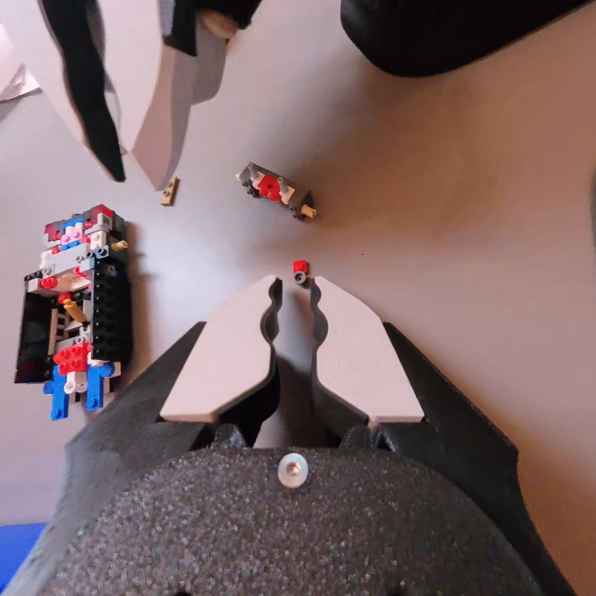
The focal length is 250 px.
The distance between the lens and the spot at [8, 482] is 15.6 cm.
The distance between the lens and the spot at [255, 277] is 15.9 cm.
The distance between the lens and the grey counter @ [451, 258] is 13.6 cm.
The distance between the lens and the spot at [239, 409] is 6.5 cm.
